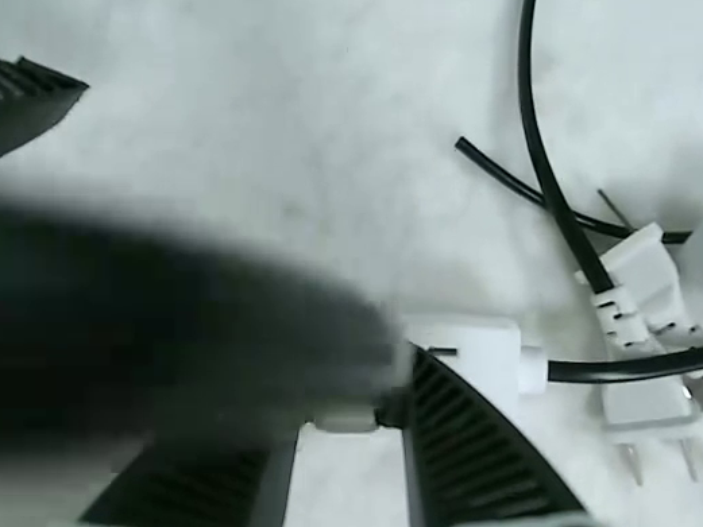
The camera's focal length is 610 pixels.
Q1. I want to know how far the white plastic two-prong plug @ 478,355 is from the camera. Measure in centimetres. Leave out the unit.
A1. 13.7

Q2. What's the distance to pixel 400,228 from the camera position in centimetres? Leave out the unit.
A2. 14.3

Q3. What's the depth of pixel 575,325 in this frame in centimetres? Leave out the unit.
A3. 14.2

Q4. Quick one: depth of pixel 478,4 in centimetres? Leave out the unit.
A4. 14.6

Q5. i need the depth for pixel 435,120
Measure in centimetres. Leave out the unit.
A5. 14.4

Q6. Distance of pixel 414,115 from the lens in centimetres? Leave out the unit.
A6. 14.4

